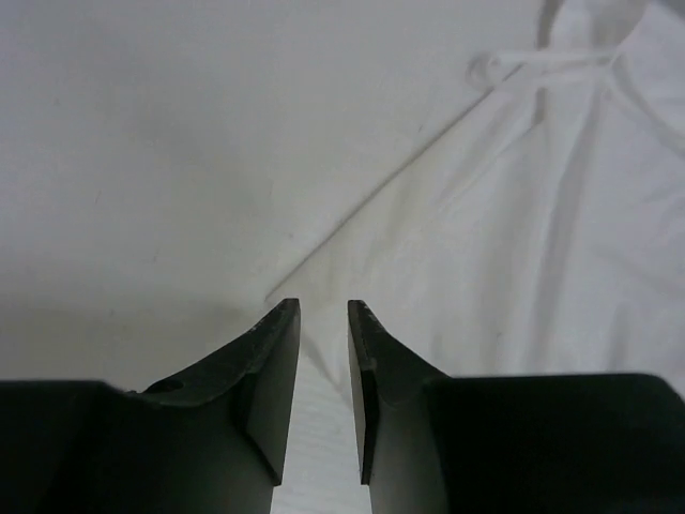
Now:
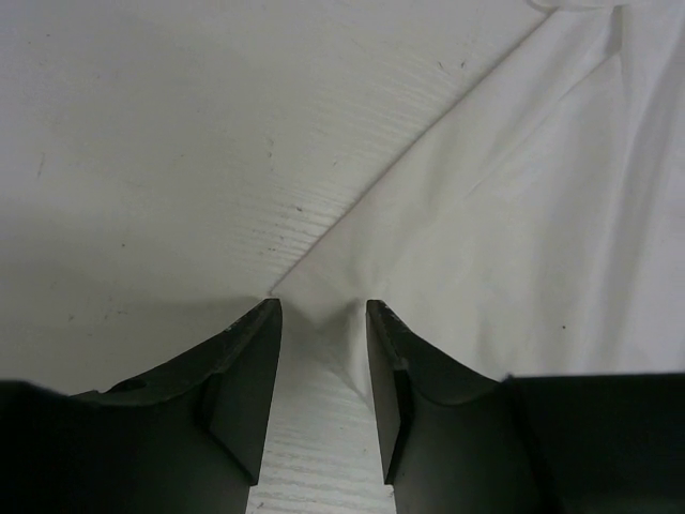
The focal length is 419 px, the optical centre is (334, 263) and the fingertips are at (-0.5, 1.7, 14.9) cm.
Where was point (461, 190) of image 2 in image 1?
[419, 224]
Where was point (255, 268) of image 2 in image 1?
[253, 281]
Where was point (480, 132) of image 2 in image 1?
[433, 180]
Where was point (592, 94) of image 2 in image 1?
[522, 154]
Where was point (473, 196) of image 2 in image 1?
[428, 230]
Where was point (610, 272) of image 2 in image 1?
[538, 292]
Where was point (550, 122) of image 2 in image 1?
[489, 174]
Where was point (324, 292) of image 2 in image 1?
[308, 303]
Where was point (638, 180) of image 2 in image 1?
[560, 220]
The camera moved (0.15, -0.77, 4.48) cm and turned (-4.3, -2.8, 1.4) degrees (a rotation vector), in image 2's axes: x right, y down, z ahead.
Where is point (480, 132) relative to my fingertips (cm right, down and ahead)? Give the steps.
Same point in image 1: (433, 180)
Lens distortion: small
Without the rotation = (433, 180) rotated by (4.3, 2.8, -1.4) degrees = (454, 143)
Shift in x = 454 - 480 = -26 px
Pixels from centre = 454 - 334 = 120 px
Depth = (focal length * move right - pixels from centre * move ahead) / shift = (419 * 0.15 - 120 * 4.48) / (-26) = (62.85 - 537.6) / (-26) = -474.75 / (-26) = 18.3 cm
Right of the camera = (x - centre x) * depth / focal length = (480 - 334) * 18.3 / 419 = 6.4 cm
Down from the camera = (y - centre y) * depth / focal length = (132 - 263) * 18.3 / 419 = -5.7 cm
From the fingertips = (right, down, depth) - fingertips = (6.4, -5.7, 18.3) - (-0.5, 1.7, 14.9) = (6.9, -7.4, 3.4) cm
Would closing now pinch that exact spot? no
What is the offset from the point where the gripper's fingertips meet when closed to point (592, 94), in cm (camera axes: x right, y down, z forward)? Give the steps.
Same point in image 1: (522, 154)
Lens distortion: small
Without the rotation = (522, 154) rotated by (4.3, 2.8, -1.4) degrees = (549, 112)
Shift in x = 549 - 592 = -43 px
Pixels from centre = 549 - 334 = 215 px
Depth = (focal length * move right - pixels from centre * move ahead) / shift = (419 * 0.15 - 215 * 4.48) / (-43) = (62.85 - 963.2) / (-43) = -900.35 / (-43) = 20.9 cm
Right of the camera ~ 13.1 cm
Down from the camera ~ -8.5 cm
From the fingertips = (right, down, depth) - fingertips = (13.1, -8.5, 20.9) - (-0.5, 1.7, 14.9) = (13.6, -10.2, 6.0) cm
Would closing now pinch that exact spot? no
